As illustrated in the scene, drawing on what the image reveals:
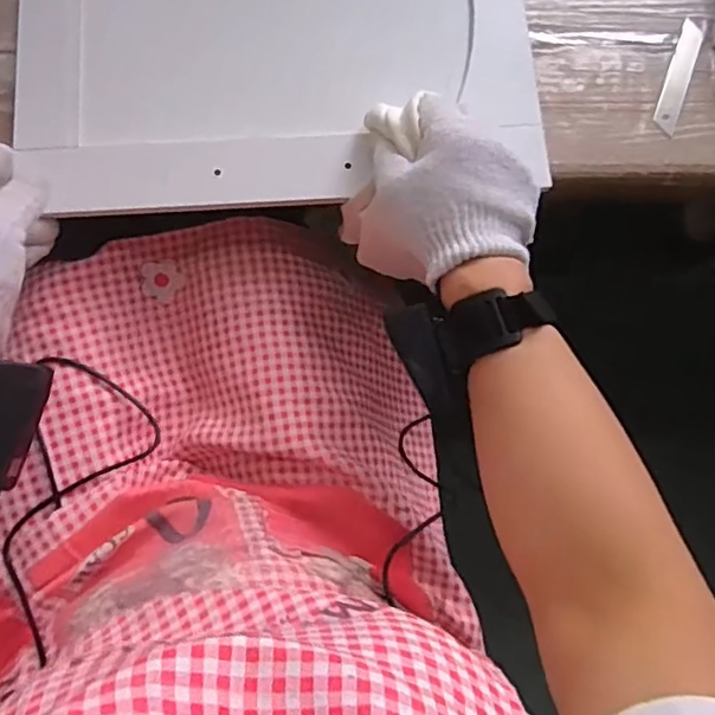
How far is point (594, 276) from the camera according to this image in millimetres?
1409

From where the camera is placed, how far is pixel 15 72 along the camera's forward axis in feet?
1.520

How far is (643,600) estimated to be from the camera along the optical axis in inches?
13.31

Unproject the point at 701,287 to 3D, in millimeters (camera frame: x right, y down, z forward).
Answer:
(654, -144, 1324)

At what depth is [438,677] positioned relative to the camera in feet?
0.867

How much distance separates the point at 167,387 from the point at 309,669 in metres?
0.335

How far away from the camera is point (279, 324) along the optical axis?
521 millimetres

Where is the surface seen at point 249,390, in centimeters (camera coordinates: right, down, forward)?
(-8.4, 2.2, 51.3)

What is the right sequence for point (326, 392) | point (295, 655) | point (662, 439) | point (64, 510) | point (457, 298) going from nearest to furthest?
point (295, 655), point (457, 298), point (64, 510), point (326, 392), point (662, 439)

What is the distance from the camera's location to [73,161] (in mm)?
466

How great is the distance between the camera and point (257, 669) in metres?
0.248

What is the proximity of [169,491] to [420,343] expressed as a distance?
0.709 ft

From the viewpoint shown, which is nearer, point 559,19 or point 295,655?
point 295,655

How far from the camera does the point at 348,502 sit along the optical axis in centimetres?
50.4

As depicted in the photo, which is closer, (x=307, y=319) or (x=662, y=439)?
(x=307, y=319)

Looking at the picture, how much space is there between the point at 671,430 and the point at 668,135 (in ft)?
3.711

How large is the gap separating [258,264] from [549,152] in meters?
0.242

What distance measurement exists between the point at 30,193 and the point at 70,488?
208 mm

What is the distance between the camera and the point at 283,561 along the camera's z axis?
1.424 feet

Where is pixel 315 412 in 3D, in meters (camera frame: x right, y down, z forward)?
(-0.033, 0.038, 0.512)

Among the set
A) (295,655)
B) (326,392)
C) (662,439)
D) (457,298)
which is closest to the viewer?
(295,655)

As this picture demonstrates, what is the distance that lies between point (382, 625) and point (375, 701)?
49mm

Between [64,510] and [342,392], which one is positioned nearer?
[64,510]
